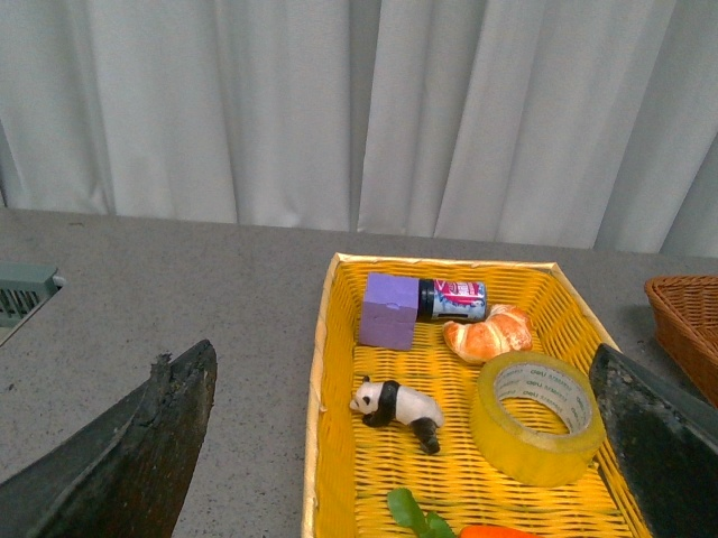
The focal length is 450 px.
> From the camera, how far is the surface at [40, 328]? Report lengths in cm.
50.3cm
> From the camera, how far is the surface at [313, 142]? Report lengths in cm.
65.2cm
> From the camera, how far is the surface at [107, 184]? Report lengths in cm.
72.1cm
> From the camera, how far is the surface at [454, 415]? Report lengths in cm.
43.0cm
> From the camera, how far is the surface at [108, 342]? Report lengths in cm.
49.2cm
